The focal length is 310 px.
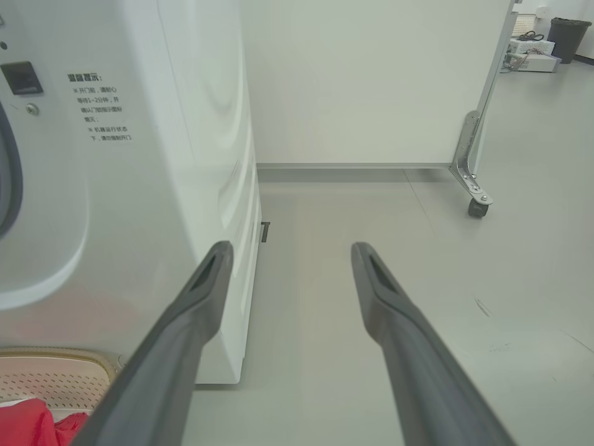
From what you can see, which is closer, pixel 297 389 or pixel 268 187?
pixel 297 389

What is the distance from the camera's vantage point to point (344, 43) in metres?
0.72

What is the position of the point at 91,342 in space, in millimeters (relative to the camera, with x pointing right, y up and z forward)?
(-259, -150, 365)

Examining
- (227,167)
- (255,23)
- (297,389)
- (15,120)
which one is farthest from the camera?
(255,23)

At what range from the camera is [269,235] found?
0.78 m

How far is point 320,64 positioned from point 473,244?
57.0cm

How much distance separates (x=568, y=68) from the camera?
2.21m

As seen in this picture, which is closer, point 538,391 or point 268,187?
point 538,391

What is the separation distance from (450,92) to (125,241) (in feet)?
2.74

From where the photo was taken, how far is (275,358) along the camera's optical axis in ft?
1.71

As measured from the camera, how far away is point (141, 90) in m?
0.18

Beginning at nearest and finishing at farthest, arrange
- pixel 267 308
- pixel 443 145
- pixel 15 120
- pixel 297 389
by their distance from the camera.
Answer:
pixel 15 120, pixel 297 389, pixel 267 308, pixel 443 145

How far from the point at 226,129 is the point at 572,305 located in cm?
72.4

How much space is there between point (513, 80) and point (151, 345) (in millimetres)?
2495

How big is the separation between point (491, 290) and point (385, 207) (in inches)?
13.00

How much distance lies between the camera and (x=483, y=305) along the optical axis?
2.015 ft

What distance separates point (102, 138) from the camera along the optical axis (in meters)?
0.20

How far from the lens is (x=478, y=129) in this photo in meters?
0.87

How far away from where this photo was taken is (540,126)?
1334mm

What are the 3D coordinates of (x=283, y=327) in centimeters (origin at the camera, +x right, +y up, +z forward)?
(-2.6, -19.5, 56.8)

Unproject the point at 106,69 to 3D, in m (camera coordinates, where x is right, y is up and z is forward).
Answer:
(-0.115, 0.093, 0.175)

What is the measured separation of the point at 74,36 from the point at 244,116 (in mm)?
378

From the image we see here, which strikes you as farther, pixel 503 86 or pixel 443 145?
pixel 503 86
